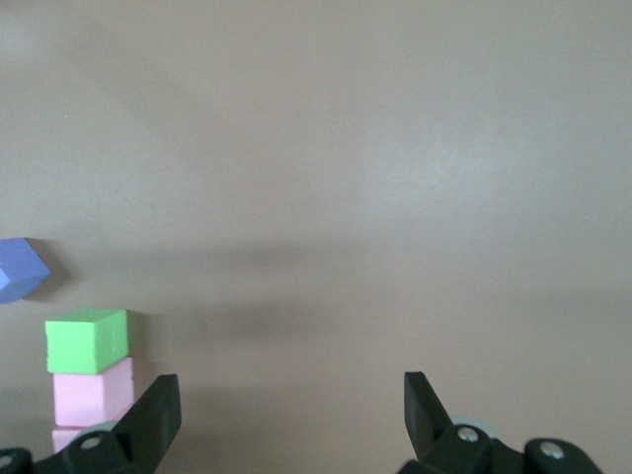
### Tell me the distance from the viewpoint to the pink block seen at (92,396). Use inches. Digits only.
16.9

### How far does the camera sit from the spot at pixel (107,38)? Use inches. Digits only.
18.1

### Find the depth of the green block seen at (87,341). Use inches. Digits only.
16.7

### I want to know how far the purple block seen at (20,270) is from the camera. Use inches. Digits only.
17.7

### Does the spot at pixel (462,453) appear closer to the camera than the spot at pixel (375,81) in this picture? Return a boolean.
true

